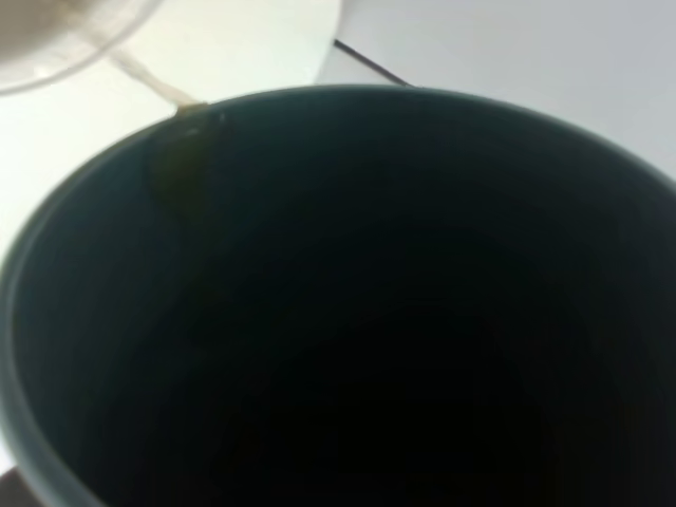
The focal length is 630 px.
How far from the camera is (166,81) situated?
0.251 metres

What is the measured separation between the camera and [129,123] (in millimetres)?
247

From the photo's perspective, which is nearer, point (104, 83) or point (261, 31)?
point (104, 83)

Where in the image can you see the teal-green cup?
[338, 318]

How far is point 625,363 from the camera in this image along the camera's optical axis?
0.109 m

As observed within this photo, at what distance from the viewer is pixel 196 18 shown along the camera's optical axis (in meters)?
0.244

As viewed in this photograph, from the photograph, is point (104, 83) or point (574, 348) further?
point (104, 83)

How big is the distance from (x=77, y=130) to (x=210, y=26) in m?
0.067

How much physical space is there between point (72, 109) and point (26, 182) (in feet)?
0.101

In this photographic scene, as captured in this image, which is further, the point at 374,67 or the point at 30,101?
the point at 374,67

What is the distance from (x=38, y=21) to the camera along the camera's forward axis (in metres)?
0.192

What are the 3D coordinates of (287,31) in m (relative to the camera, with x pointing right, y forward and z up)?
(-0.022, 0.297, 0.105)

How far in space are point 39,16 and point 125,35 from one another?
3.4 cm

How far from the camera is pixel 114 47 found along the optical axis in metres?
0.221

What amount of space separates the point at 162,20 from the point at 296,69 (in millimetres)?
101

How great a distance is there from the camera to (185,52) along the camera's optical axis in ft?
0.821

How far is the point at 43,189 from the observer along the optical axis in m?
0.234

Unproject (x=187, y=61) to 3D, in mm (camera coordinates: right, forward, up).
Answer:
(-59, 254, 78)
